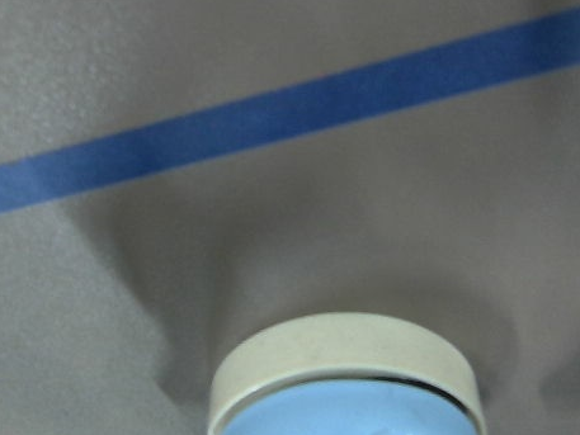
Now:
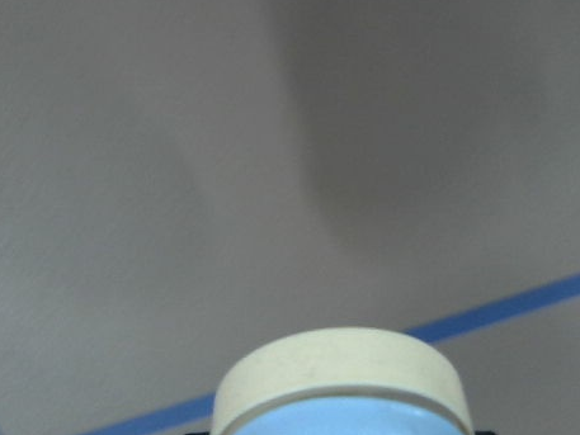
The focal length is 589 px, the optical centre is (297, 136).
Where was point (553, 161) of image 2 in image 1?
out of view
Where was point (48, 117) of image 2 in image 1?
out of view
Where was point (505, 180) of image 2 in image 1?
out of view
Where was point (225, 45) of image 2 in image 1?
out of view
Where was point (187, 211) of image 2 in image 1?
out of view
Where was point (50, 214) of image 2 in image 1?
out of view
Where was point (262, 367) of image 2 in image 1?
moved
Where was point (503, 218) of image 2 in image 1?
out of view
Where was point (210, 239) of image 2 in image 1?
out of view
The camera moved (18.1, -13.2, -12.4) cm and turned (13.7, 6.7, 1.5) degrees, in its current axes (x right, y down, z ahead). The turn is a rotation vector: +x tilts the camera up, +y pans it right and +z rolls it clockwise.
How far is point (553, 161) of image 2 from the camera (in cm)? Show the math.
Match in image 1: out of view, so can't triangulate
Estimated depth ≈ 22.1 cm
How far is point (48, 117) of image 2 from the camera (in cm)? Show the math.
Match in image 1: out of view, so can't triangulate
Estimated depth ≈ 19.1 cm
